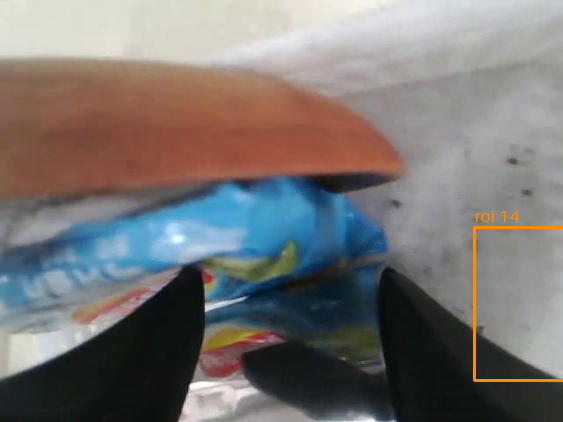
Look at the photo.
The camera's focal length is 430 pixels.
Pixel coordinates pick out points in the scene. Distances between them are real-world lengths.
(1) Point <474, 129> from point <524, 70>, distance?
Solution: Somewhere around 22 mm.
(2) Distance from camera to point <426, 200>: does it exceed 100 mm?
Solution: yep
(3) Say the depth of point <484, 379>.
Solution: Its depth is about 68 mm.
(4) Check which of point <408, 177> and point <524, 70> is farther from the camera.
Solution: Probably point <408, 177>.
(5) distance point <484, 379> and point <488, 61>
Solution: ~104 mm
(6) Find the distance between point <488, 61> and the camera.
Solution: I'd say 137 mm.
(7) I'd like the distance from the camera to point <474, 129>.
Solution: I'd say 143 mm.
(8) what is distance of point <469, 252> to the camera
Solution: 153 mm from the camera.
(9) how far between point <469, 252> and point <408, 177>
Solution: ~34 mm
